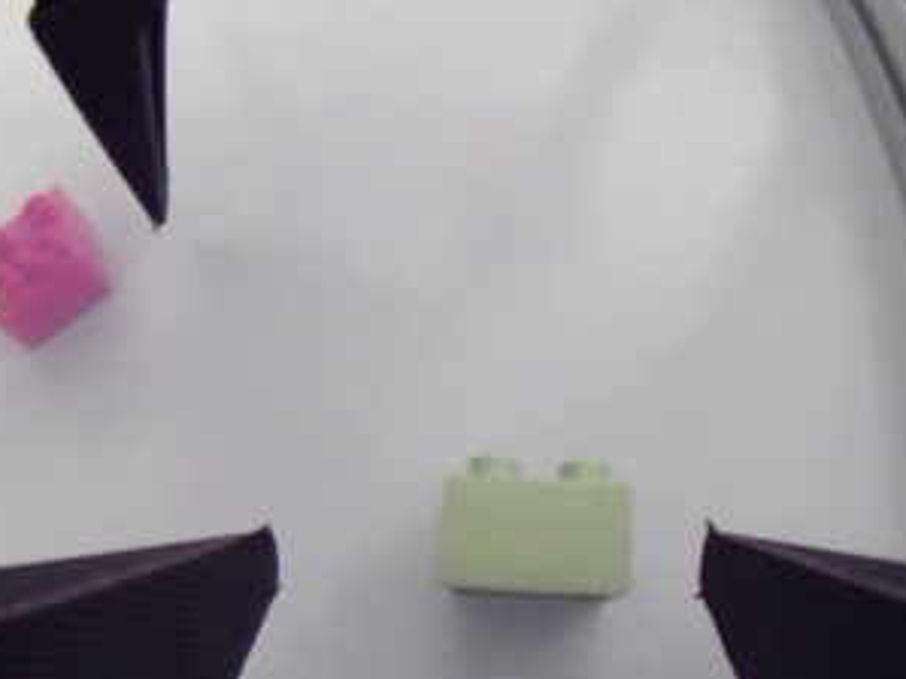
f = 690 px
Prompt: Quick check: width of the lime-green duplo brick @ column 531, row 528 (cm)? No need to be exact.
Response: approximately 2 cm

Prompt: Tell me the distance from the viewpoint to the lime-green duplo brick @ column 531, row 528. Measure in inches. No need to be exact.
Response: approximately 4 in

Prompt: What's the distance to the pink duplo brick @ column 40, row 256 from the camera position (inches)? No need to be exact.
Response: approximately 6 in

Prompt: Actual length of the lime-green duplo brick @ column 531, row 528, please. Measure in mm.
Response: approximately 31 mm

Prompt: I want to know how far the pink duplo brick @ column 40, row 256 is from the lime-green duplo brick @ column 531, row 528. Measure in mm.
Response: approximately 143 mm

